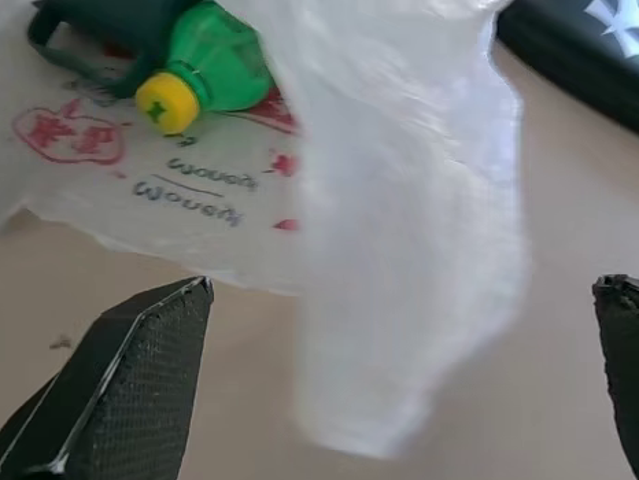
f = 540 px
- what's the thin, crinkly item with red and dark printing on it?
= A plastic bag
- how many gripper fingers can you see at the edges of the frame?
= Two gripper fingers are visible.
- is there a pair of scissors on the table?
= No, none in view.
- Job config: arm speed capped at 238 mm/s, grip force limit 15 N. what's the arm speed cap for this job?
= 238 mm/s
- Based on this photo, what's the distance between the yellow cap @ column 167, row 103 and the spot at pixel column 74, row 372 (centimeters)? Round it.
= 22
